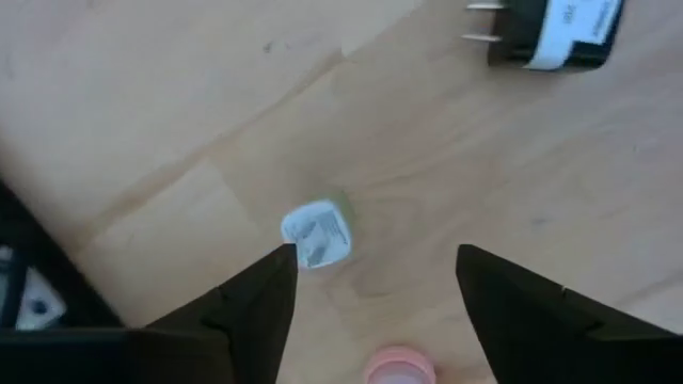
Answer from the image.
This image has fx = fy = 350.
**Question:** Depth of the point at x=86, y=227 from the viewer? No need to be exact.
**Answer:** It's 22 centimetres away.

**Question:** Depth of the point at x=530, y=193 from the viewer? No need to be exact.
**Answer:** It's 18 centimetres away.

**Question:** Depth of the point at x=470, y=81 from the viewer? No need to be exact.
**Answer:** It's 16 centimetres away.

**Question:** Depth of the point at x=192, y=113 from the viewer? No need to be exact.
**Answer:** It's 19 centimetres away.

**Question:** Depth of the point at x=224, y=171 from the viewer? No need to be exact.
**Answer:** It's 20 centimetres away.

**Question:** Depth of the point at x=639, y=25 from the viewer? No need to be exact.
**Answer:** It's 15 centimetres away.

